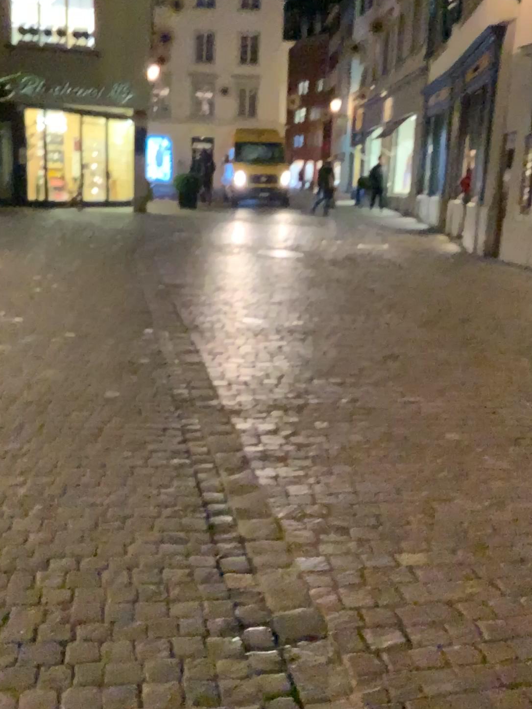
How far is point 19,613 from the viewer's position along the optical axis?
88.5 inches

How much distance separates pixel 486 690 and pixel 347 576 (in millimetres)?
635

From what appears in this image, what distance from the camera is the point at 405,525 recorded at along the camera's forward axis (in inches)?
118

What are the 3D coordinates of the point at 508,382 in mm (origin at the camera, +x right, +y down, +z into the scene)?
(1512, 173, 4928)

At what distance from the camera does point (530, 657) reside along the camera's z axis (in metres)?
2.22

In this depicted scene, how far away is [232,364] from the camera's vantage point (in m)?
4.98

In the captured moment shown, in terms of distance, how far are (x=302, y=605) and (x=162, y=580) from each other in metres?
0.45

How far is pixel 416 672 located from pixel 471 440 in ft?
6.30

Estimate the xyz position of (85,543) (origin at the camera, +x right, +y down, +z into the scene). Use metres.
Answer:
(-0.61, 0.65, 2.68)

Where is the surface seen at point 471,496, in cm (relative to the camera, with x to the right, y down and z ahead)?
(85, 58, 327)

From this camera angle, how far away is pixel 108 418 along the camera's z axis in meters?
3.91

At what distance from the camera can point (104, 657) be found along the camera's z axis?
209cm

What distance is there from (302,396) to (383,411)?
1.54ft

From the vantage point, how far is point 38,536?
8.84ft

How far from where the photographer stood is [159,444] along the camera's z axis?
12.0ft

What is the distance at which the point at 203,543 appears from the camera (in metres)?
2.77
